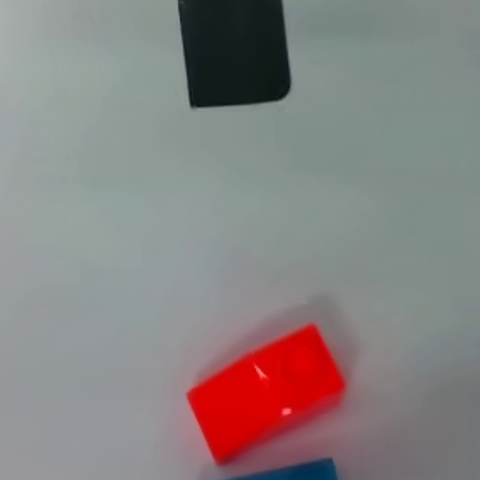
1. For a two-finger grasp, how wide is the red block at [290, 379]?
About 0.7 in, judging by the image.
2. Give an estimate of the overall length of the red block at [290, 379].
I'd put the red block at [290, 379] at 1.2 in.
